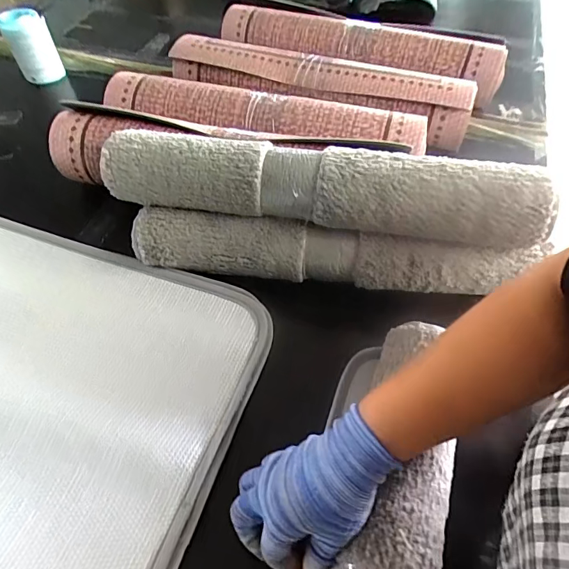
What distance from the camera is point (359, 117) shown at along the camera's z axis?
638mm

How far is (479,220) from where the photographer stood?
1.498ft

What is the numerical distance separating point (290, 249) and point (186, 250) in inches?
5.06

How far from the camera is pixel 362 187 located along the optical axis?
0.470 meters

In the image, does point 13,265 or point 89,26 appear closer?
point 13,265

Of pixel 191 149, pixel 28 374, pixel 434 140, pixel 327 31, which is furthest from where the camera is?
pixel 327 31

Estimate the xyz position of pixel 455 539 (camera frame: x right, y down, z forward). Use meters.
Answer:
(0.185, 0.277, 0.476)

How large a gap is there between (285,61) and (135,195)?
393 mm

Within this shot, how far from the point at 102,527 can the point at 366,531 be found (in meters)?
0.229

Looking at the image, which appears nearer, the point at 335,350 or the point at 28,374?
the point at 28,374

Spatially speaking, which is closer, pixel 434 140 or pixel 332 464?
pixel 332 464

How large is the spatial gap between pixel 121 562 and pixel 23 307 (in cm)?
31.7

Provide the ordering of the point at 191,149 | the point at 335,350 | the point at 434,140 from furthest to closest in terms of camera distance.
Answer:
the point at 434,140 > the point at 335,350 > the point at 191,149

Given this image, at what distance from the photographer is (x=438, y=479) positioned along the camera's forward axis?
365 millimetres

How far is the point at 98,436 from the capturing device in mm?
424

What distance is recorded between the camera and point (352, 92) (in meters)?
0.709

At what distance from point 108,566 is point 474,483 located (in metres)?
0.361

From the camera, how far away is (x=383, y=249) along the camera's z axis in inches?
20.32

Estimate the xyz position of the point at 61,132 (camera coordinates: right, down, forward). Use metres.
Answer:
(-0.317, -0.216, 0.626)

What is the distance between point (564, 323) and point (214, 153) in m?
0.384

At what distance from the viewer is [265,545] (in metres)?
0.347

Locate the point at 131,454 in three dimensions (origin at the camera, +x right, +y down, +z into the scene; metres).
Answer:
(-0.145, 0.162, 0.417)

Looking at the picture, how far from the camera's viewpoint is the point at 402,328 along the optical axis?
455mm
